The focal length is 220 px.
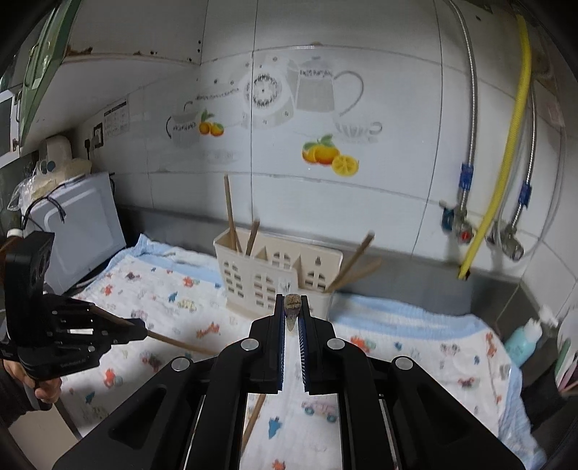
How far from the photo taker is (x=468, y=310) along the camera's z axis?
14.25 inches

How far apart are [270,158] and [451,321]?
0.502 m

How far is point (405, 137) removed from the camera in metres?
0.294

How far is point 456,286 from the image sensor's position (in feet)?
1.156

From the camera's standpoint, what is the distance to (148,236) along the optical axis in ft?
1.883

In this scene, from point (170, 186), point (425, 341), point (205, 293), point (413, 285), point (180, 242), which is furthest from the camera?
point (180, 242)

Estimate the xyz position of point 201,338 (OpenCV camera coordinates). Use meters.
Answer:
(-0.151, 0.160, 0.340)

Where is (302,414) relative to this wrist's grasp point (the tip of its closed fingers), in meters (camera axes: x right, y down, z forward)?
(0.018, 0.190, 0.108)

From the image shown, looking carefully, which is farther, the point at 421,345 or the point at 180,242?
the point at 180,242

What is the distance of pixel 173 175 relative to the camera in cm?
47.7

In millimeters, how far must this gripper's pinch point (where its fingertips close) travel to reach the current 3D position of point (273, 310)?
231

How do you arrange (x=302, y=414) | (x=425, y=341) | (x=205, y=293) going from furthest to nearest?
(x=205, y=293)
(x=425, y=341)
(x=302, y=414)

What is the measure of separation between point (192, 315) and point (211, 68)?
495 mm

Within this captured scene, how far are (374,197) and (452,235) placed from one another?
0.568 feet

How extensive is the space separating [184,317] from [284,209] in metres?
0.286

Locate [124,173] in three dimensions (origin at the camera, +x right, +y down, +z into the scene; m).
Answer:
(-0.518, -0.229, 0.534)

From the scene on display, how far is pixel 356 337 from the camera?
35.5cm

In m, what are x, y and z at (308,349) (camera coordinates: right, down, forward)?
(0.008, 0.040, 0.079)

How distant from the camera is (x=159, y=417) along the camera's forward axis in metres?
0.040

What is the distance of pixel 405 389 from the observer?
5.1 centimetres

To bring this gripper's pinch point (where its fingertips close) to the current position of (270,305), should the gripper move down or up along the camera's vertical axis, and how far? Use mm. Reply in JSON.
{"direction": "down", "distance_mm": 59}

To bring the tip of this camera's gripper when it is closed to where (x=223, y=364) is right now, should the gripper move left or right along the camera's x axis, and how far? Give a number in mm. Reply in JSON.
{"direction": "left", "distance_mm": 23}

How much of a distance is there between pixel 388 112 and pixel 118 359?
61.7cm

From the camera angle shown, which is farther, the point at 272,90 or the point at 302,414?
the point at 272,90

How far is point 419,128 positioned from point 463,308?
383mm

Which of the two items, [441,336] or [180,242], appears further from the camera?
[180,242]

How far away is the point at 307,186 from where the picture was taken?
0.392 meters
